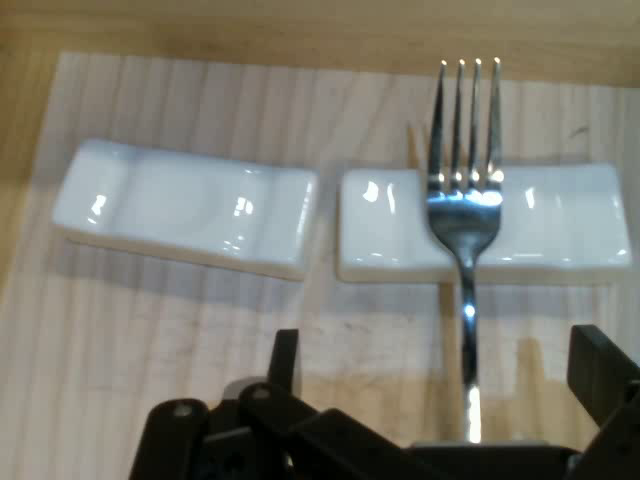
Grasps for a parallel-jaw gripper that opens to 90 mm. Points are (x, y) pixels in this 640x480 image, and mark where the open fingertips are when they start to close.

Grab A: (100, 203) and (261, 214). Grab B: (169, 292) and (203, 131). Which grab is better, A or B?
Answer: B

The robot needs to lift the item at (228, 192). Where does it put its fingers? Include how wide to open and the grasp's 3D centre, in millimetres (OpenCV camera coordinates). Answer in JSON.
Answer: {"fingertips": [[176, 287], [212, 138]], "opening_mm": 67, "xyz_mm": [-53, -12, 257]}

